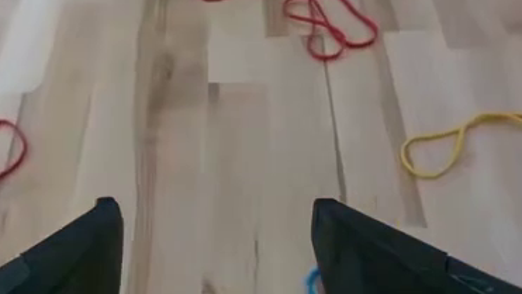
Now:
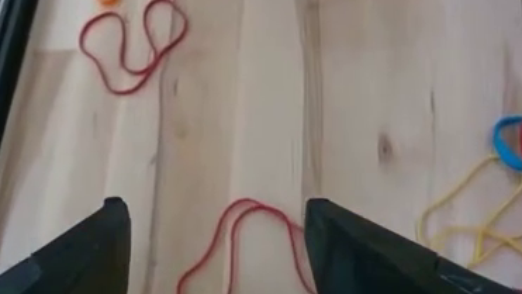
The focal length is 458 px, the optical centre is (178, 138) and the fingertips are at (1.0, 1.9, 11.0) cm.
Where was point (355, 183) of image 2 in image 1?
out of view
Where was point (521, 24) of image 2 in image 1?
[335, 169]
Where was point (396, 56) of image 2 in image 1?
[223, 195]
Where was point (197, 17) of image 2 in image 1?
[38, 144]
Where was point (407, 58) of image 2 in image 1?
[234, 199]
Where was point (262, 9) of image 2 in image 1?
[102, 139]
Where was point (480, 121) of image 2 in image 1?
[297, 270]
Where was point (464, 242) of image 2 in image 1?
out of view
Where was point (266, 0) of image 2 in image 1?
[107, 131]
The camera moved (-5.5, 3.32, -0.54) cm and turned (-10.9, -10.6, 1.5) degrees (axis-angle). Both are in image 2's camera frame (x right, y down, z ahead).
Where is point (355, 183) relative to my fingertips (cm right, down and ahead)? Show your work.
In image 1: out of view, so can't triangulate
Depth ~ 26.8 cm
Right of the camera = (x - centre x) * depth / focal length = (355 - 178) * 26.8 / 458 = 10.4 cm
Down from the camera = (y - centre y) * depth / focal length = (183 - 138) * 26.8 / 458 = 2.6 cm
From the fingertips = (right, down, depth) - fingertips = (10.4, 2.6, 26.8) - (1.0, 1.9, 11.0) = (9.4, 0.7, 15.8) cm
Between the fingers? no
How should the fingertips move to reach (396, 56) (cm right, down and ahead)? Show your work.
In image 1: (223, 195)
Lens distortion: small
With the camera's turn undone = (223, 195) rotated by (10.9, 10.6, -1.5) degrees = (311, 105)
Disparity in x = 311 - 396 = -85 px
Pixels from centre = 311 - 178 = 133 px
Depth = (focal length * move right - pixels from centre * move ahead) / disparity = (458 * (-5.5) - 133 * (-0.54)) / (-85) = (-2519 - (-71.82)) / (-85) = -2447.18 / (-85) = 28.8 cm
Right of the camera = (x - centre x) * depth / focal length = (396 - 178) * 28.8 / 458 = 13.7 cm
Down from the camera = (y - centre y) * depth / focal length = (56 - 138) * 28.8 / 458 = -5.2 cm
From the fingertips = (right, down, depth) - fingertips = (13.7, -5.2, 28.8) - (1.0, 1.9, 11.0) = (12.7, -7.1, 17.8) cm
Between the fingers? no
